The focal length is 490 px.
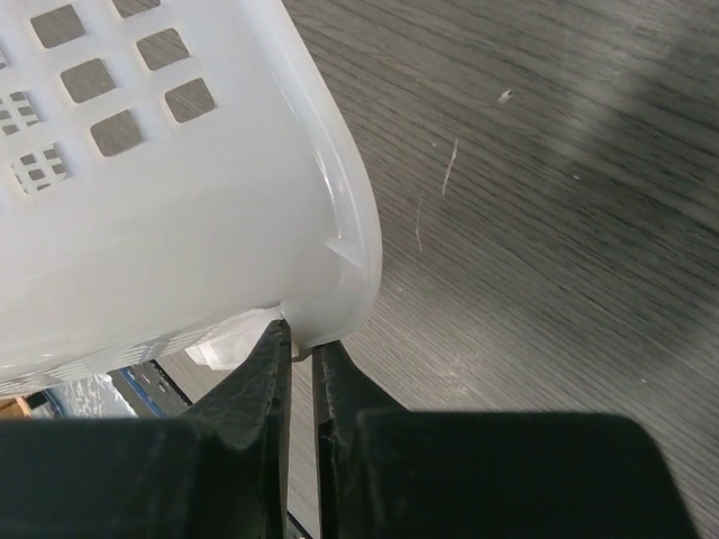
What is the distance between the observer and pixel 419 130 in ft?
0.467

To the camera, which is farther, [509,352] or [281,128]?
[509,352]

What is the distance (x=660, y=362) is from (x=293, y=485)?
0.751 feet

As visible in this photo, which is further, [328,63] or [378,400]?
[328,63]

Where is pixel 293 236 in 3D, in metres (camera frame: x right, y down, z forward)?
(-0.017, -0.008, 0.121)

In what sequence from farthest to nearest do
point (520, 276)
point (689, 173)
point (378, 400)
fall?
point (520, 276) → point (689, 173) → point (378, 400)

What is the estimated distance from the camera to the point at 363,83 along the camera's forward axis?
0.484ft

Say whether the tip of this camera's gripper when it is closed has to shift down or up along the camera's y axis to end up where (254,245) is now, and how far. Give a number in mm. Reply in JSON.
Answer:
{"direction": "up", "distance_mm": 26}

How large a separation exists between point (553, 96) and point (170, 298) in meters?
0.100

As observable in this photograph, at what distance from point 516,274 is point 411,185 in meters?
0.040

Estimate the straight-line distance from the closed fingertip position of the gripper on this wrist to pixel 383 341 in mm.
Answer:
49

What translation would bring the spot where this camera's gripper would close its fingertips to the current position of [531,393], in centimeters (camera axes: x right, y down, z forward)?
(7.0, 1.9, 0.7)

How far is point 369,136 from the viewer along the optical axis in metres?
0.154

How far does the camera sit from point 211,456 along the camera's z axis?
0.038 meters

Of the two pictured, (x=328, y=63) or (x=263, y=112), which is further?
(x=328, y=63)

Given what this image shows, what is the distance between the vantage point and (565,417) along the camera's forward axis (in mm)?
36

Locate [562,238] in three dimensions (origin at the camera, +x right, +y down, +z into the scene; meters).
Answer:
(0.052, -0.008, 0.130)

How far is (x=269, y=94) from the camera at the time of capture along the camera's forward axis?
0.110m

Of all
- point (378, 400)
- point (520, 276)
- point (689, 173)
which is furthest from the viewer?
point (520, 276)

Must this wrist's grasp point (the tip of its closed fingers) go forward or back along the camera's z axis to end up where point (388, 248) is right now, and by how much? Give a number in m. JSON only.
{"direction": "forward", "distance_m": 0.020}

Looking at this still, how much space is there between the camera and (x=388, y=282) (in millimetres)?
174

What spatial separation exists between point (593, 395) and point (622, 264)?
4.2 cm

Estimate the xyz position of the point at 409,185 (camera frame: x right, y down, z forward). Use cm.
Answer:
(1.5, -2.6, 15.2)

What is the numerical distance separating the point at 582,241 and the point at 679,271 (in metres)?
0.021

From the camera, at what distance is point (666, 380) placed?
0.128 m

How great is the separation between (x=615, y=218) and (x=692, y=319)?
0.095 feet

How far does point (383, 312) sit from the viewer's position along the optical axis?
0.597 ft
